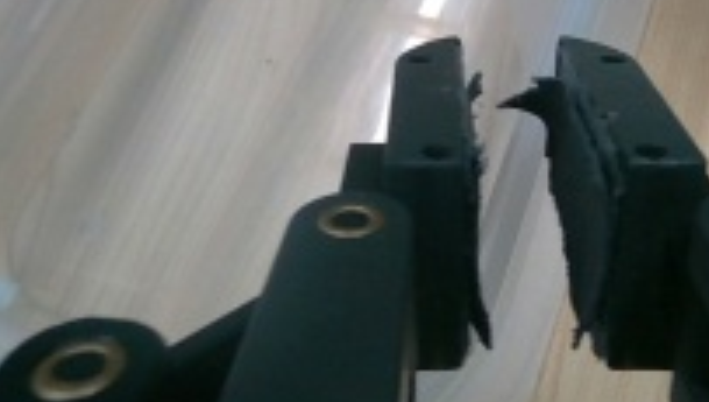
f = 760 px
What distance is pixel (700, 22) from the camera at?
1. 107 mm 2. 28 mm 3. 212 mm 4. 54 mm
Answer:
3.
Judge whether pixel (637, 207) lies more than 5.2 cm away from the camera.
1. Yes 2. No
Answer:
1.
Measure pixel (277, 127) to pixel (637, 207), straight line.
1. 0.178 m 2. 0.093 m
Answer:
1.
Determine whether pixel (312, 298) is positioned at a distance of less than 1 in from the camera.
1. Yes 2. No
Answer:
2.
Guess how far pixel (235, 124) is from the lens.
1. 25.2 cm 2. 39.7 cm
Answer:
1.
